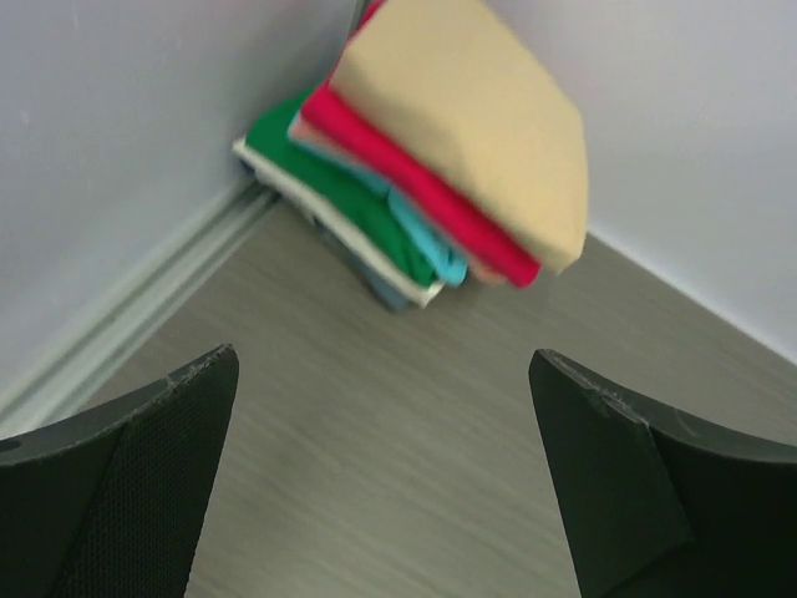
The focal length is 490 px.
Could you work out how far sideways the hand needs to shift to line up with the tan cloth located at (x=436, y=71)?
0.032 meters to the right.

Give the along-axis distance from the fingertip plane to the tan cloth located at (x=436, y=71).
0.266 meters.

